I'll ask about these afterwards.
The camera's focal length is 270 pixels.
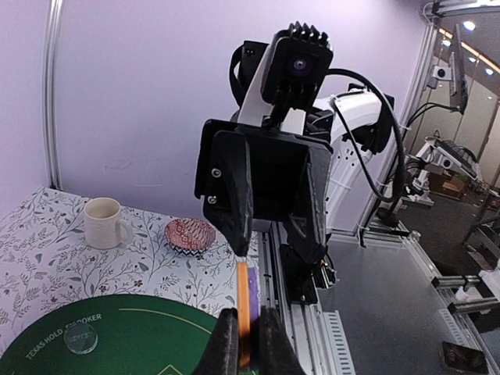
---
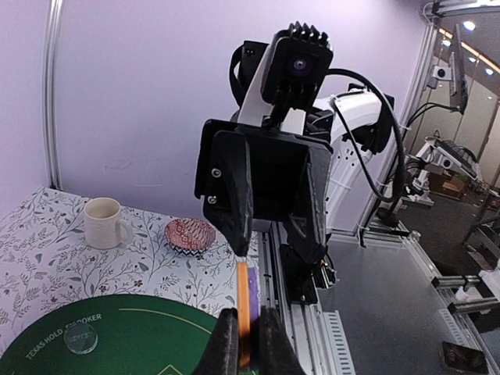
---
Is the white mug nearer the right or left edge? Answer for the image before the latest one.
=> left
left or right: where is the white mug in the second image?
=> left
